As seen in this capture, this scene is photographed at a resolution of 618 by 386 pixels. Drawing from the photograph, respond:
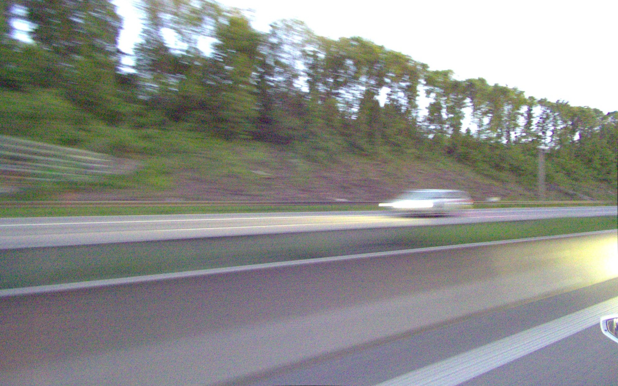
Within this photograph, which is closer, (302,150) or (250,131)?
(302,150)

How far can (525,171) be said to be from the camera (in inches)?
3071

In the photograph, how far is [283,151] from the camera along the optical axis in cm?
4813

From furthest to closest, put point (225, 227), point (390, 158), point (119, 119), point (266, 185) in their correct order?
point (390, 158) → point (119, 119) → point (266, 185) → point (225, 227)

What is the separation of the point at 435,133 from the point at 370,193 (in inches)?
1616

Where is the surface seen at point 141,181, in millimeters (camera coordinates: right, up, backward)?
(-15757, 1264, -29389)

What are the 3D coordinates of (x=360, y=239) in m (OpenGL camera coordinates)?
(0.91, -0.79, -5.85)

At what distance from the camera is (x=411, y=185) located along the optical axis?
49378 millimetres

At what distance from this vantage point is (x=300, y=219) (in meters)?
16.6

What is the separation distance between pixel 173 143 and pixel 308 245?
40464mm

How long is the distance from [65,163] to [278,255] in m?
28.2

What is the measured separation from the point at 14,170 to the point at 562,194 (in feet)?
292

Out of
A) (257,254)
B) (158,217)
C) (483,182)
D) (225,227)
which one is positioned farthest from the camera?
(483,182)

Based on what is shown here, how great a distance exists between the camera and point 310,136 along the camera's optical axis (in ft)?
167

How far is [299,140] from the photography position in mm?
52914

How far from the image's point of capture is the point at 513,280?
14.7 feet

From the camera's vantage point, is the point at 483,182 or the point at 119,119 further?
the point at 483,182

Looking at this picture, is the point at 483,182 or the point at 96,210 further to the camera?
the point at 483,182

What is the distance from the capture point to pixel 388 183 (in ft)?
156

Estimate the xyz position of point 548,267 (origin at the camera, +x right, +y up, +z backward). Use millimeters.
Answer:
(3814, -1115, -5089)

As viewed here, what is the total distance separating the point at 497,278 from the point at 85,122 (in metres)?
48.8

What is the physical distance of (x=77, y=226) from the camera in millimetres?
12117

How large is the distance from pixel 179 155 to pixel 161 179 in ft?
21.3
